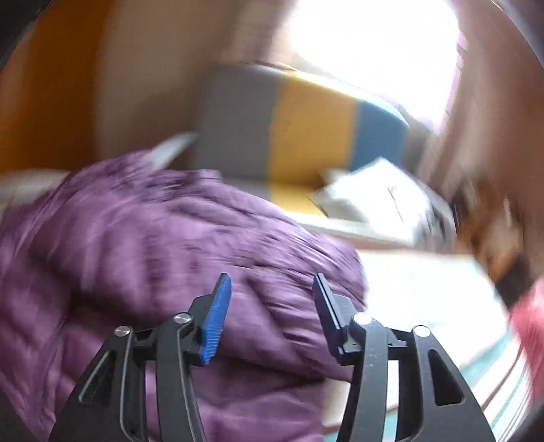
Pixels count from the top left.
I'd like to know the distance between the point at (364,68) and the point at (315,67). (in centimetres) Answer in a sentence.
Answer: The distance from the point at (364,68) to the point at (315,67) is 36.7 cm.
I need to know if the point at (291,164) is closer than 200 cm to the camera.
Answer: Yep
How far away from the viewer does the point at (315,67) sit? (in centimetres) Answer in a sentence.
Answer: The point at (315,67) appears at a camera distance of 107.9 cm.
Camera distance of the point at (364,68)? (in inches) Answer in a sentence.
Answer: The distance from the camera to the point at (364,68) is 41.5 in.
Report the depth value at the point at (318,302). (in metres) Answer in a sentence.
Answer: The point at (318,302) lies at roughly 0.098 m from the camera.
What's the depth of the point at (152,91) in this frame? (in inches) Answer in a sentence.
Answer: From where the picture was taken, the point at (152,91) is about 39.9 in away.
